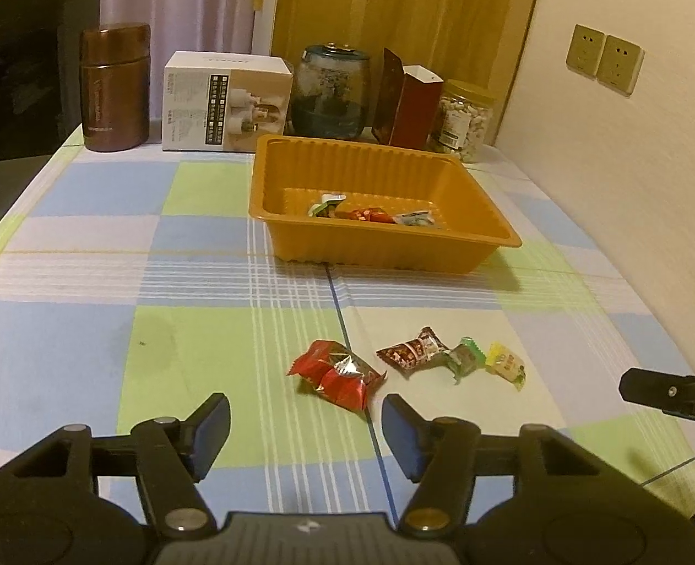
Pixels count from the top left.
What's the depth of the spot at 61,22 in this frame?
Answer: I'd say 0.515 m.
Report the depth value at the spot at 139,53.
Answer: Depth: 0.467 m.
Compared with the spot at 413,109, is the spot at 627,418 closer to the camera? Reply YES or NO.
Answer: YES
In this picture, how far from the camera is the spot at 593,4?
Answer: The spot at 593,4 sits about 0.500 m away.
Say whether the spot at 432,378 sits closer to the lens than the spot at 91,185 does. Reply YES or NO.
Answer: YES
